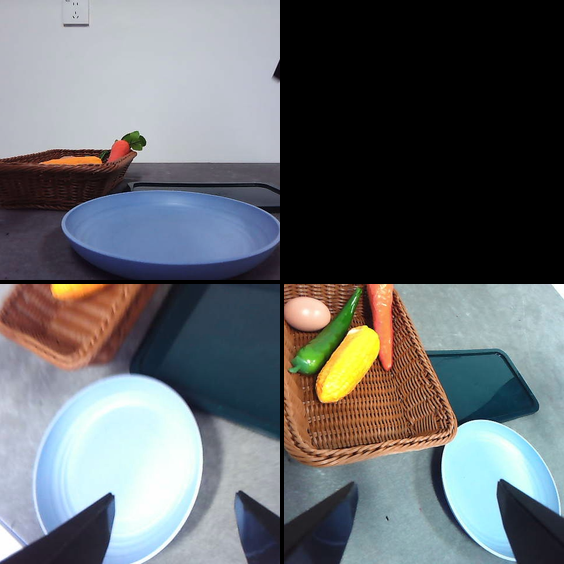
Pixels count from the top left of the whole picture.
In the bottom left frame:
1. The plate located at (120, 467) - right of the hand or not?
No
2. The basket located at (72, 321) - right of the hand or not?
No
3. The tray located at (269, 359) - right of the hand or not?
Yes
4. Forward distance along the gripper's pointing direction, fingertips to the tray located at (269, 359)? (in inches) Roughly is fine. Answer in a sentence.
The axial distance from the jaws to the tray located at (269, 359) is 7 in.
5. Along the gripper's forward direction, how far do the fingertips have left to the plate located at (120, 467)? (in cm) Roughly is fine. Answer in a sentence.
The plate located at (120, 467) lies ahead of the gripper tips, along the gripper axis, by 17 cm.
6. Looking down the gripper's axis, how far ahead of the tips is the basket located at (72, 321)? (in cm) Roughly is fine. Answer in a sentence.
Counting only the direction the gripper points, the basket located at (72, 321) is ahead of the jaw tips by 32 cm.
